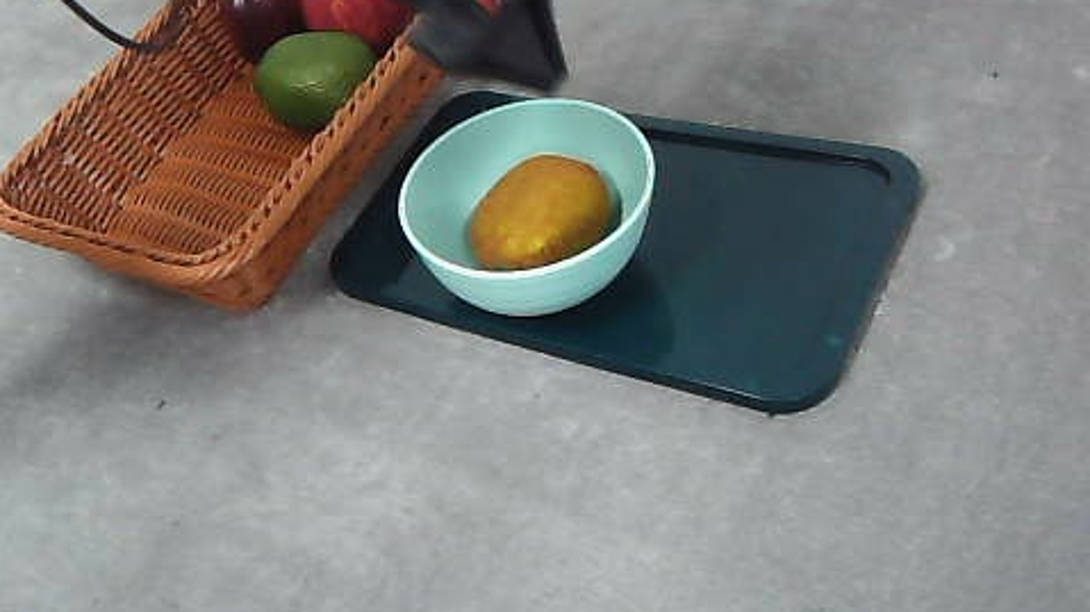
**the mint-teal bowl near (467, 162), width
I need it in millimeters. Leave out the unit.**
119

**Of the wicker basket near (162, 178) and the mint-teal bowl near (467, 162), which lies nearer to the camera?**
mint-teal bowl

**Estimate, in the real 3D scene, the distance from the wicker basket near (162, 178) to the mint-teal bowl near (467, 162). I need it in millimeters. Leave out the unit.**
223

